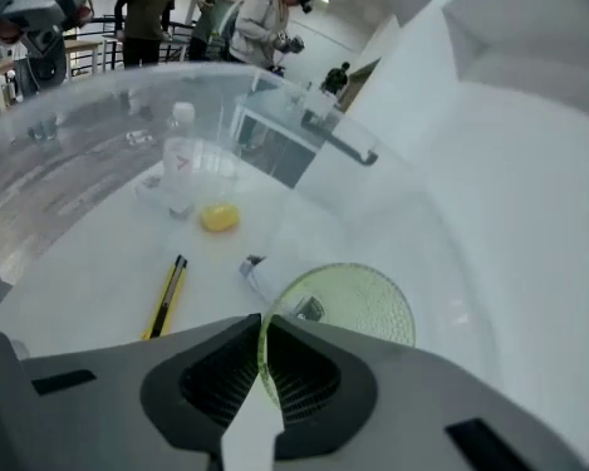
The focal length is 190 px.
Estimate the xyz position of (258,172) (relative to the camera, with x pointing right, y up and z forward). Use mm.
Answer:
(-111, 198, 570)

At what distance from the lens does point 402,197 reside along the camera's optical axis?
430 millimetres

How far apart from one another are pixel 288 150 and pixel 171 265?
368 millimetres

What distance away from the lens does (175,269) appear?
0.283 meters

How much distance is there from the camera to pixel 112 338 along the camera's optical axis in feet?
0.589

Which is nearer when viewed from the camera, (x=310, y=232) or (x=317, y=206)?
(x=310, y=232)

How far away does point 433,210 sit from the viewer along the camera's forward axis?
352 millimetres

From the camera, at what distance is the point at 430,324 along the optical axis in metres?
0.245

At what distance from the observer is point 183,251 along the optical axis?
0.320m

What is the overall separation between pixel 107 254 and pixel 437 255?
1.875 feet

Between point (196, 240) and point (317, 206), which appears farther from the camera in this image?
point (317, 206)

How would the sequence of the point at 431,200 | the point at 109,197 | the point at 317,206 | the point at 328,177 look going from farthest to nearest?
the point at 317,206
the point at 328,177
the point at 431,200
the point at 109,197

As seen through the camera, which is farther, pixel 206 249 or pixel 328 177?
pixel 328 177

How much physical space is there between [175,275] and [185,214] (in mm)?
138

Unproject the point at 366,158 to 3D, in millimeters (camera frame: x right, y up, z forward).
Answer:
(155, 161, 384)

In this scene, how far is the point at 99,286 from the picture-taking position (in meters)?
0.203

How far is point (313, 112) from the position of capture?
32.9 centimetres

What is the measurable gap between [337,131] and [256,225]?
27.4 cm

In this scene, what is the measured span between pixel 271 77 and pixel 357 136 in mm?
197

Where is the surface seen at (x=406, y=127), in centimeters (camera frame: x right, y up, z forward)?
(37.3, 34.3, 53.6)

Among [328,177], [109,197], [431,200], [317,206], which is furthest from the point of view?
[317,206]

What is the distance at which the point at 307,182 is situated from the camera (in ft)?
1.759

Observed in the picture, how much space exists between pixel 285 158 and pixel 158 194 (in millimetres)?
319
